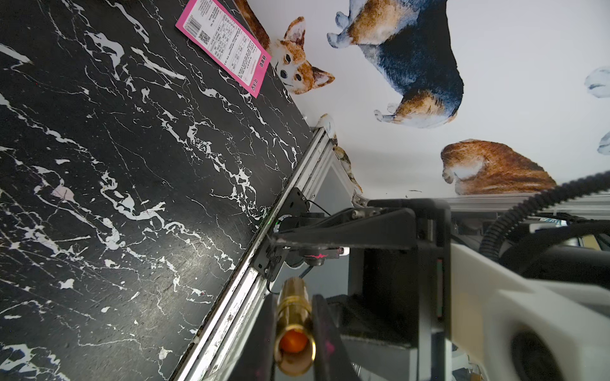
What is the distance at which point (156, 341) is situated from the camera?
0.995 ft

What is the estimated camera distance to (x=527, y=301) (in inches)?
2.91

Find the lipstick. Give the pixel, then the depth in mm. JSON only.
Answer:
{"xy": [294, 317], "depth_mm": 85}

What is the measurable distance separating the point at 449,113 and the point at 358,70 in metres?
0.207

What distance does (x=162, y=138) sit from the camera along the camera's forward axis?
1.044 feet

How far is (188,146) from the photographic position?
346 millimetres

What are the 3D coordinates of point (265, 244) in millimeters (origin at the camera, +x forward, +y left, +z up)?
(440, 83, -103)

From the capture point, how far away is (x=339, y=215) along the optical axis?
163 millimetres

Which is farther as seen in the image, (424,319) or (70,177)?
(70,177)

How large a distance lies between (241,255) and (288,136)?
276 mm

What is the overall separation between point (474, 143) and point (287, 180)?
0.416m

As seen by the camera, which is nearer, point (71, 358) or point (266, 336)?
point (266, 336)

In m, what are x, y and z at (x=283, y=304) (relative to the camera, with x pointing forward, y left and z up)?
(0.092, 0.010, -0.045)

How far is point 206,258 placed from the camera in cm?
35.9

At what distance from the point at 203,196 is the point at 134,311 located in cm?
17.3

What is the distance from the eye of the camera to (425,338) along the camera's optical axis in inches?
4.89

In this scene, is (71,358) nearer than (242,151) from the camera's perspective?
Yes

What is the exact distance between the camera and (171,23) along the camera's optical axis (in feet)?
1.091
